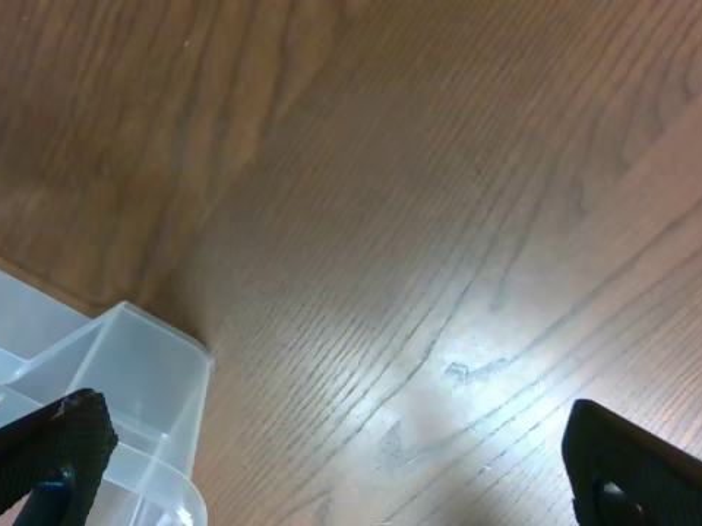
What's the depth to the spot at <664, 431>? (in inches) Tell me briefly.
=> The spot at <664, 431> is at a depth of 14in.
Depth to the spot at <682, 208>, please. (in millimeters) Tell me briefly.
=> Seen from the camera, the spot at <682, 208> lies at a depth of 298mm.
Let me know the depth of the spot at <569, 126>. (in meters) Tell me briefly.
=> Measured from the camera, the spot at <569, 126> is 0.28m away.
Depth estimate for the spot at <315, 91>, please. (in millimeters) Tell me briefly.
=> The distance between the lens and the spot at <315, 91> is 260mm.
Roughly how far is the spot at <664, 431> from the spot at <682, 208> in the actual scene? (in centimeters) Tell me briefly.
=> The spot at <664, 431> and the spot at <682, 208> are 16cm apart.
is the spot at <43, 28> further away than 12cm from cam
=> yes
